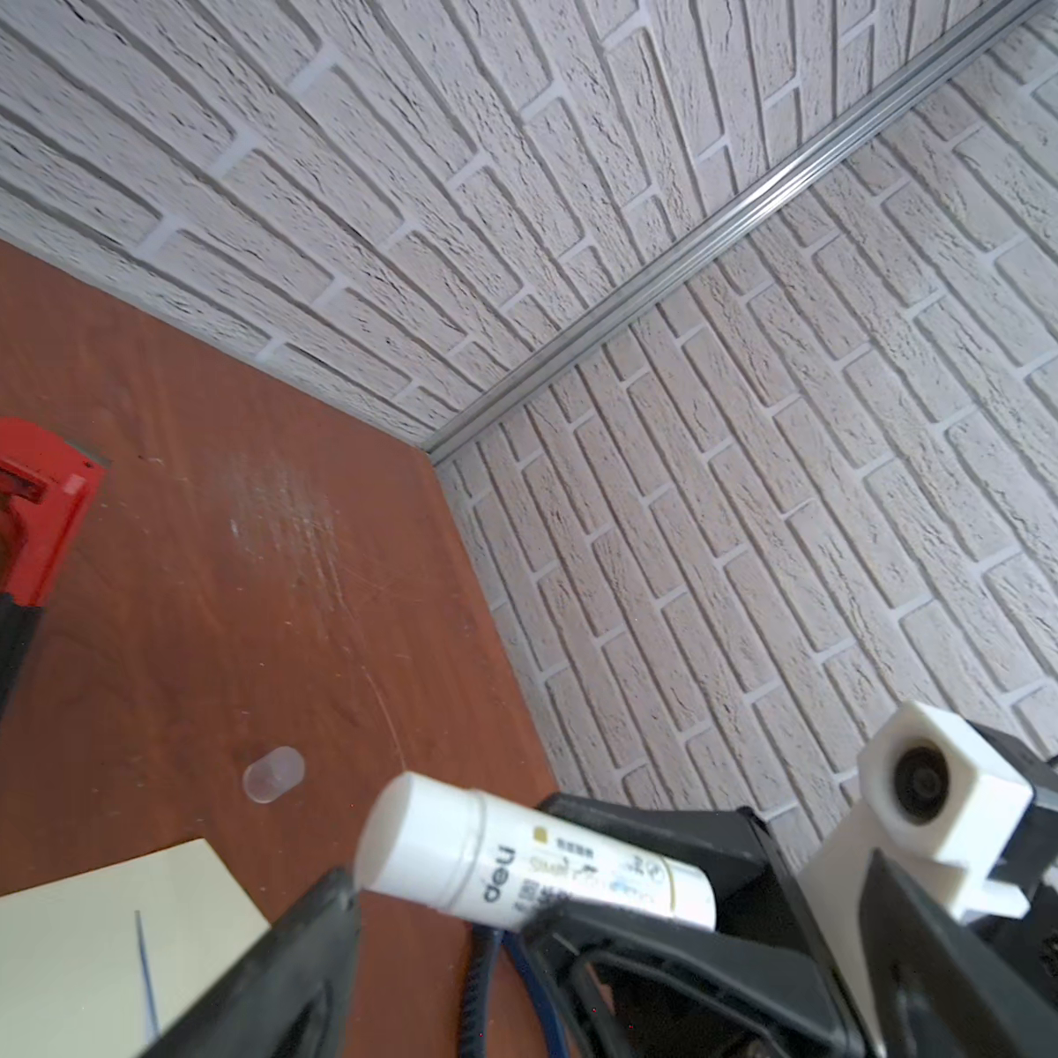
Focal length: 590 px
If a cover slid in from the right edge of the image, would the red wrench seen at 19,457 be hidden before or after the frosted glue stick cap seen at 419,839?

After

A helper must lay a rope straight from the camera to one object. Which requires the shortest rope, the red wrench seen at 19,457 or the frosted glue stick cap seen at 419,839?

The frosted glue stick cap

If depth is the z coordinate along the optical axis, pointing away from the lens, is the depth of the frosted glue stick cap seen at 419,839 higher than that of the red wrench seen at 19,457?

No

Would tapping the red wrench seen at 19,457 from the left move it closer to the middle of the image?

Yes

